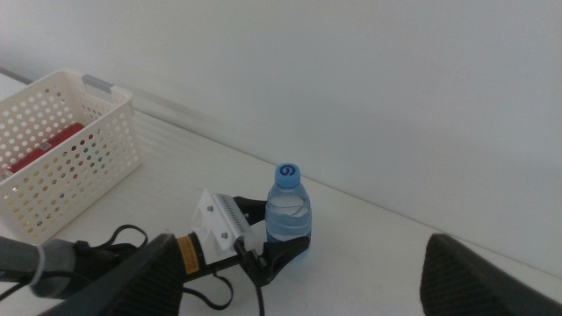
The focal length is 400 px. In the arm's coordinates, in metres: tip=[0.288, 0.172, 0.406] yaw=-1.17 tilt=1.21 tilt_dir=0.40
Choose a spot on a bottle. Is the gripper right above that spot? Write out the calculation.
Bottle: pixel (287, 206)
Where the gripper would land: below the image
Offset right in the image ≈ 0.000 m
Offset up in the image ≈ 0.264 m
Image right, in the arm's axes = (cos(yaw), sin(yaw)) = (cos(-1.17), sin(-1.17)) = (0.390, -0.921)
Image up, in the arm's axes = (-sin(yaw), cos(yaw)) = (0.921, 0.390)
Move = offset right × image right + offset up × image up = 0.000 × (0.390, -0.921) + 0.264 × (0.921, 0.390) = (0.243, 0.103) m
Goal = tip + move = (0.288, 0.172) + (0.243, 0.103) = (0.531, 0.275) m
Length of the move = √(0.243² + 0.103²) = 0.264 m
Lined up (within 0.02 m)? 0.264 ≥ 0.02, so no
